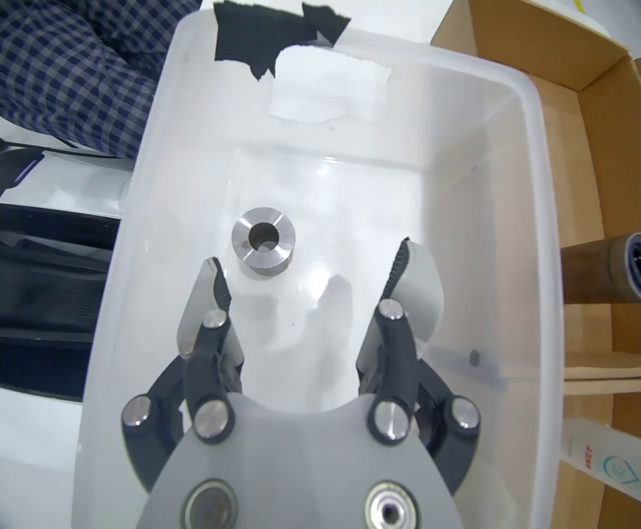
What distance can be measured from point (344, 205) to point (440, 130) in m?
0.09

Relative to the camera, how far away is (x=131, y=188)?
94mm

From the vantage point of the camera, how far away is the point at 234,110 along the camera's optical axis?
0.17 metres

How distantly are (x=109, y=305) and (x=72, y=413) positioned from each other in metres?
0.46

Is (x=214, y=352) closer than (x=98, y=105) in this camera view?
Yes

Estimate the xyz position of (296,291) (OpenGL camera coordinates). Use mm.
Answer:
(-12, -29, -190)

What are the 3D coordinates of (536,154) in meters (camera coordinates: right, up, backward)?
(0.120, 0.053, -0.117)

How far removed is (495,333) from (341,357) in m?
0.10

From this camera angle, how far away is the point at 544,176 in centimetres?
11.4

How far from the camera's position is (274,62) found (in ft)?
0.43

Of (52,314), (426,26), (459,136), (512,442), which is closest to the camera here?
(512,442)

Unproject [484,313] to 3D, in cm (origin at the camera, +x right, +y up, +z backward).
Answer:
(10.4, -3.5, -13.7)

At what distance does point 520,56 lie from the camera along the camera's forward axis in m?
0.23

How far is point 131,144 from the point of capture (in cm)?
33.8

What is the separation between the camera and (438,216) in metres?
0.19

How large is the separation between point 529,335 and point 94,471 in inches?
7.37

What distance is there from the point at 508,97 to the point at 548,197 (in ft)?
0.21

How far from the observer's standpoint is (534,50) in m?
0.22

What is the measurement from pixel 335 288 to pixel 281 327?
0.171 feet

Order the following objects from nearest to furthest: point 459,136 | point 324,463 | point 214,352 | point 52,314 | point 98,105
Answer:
point 324,463, point 214,352, point 459,136, point 98,105, point 52,314

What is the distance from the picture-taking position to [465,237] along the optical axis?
160 millimetres

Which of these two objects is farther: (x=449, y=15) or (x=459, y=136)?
(x=449, y=15)
